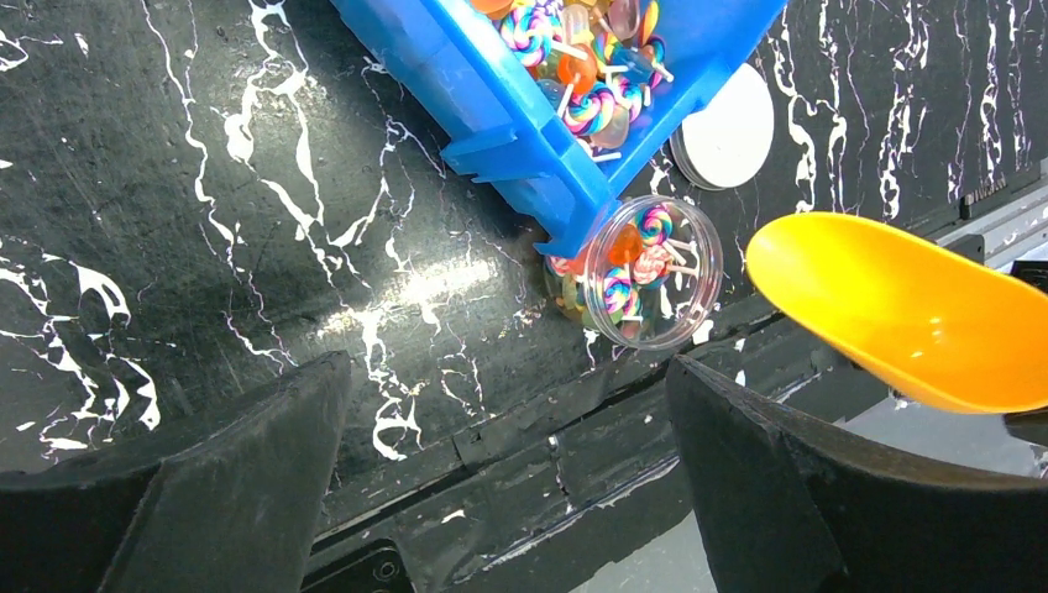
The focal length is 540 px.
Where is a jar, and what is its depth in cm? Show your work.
Location: (638, 289)
Edge pixels: (582, 323), (715, 229)
Apparent span = sqrt((715 - 582)**2 + (323 - 229)**2) = 163 px
Physical span ~ 9.1 cm
Depth = focal length * physical span / apparent span = 540 * 9.1 / 163 = 30.1 cm
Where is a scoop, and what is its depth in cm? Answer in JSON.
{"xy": [937, 321], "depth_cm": 22.0}
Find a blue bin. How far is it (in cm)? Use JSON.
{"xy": [492, 145], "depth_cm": 20.9}
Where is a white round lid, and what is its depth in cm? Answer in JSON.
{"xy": [726, 132], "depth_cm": 35.1}
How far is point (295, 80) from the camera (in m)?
0.247
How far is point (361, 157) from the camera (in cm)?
26.5
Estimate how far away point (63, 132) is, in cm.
21.4
